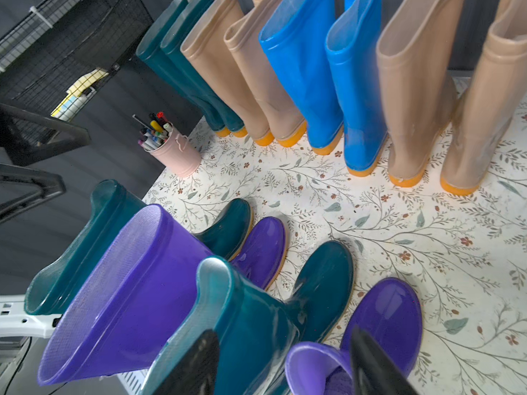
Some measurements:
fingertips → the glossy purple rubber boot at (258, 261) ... 358 mm
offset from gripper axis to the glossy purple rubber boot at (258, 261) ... 56 mm to the left, 196 mm down
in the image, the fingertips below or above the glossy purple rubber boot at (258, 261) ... below
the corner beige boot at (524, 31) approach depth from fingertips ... 164 mm
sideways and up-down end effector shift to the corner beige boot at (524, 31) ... 185 mm to the right, 118 mm up
